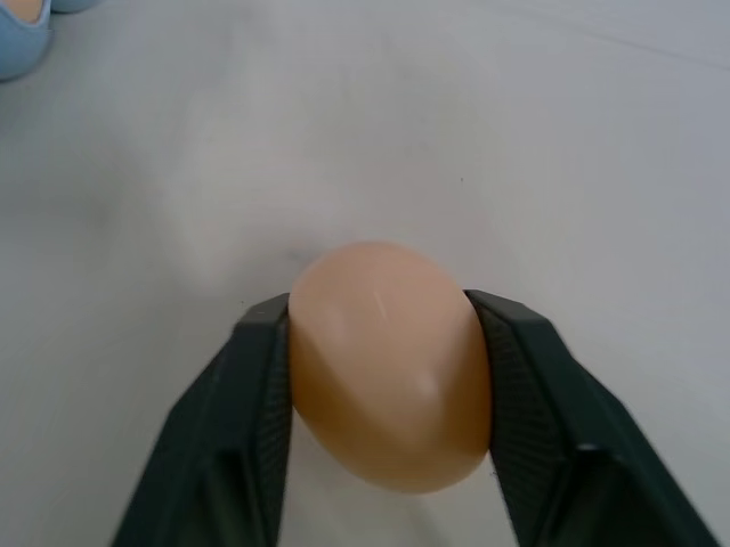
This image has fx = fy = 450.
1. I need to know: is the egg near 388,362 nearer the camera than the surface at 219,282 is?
yes
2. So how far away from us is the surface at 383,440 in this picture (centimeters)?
Looking through the camera, the surface at 383,440 is about 7.4 centimeters away.
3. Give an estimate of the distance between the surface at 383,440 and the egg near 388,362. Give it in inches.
From the surface at 383,440 to the egg near 388,362 it is 0.5 inches.
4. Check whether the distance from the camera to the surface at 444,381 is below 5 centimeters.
no
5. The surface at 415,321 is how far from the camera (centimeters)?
The surface at 415,321 is at a depth of 7.9 centimeters.
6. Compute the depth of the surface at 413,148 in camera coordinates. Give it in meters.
The estimated depth of the surface at 413,148 from the camera is 0.177 meters.
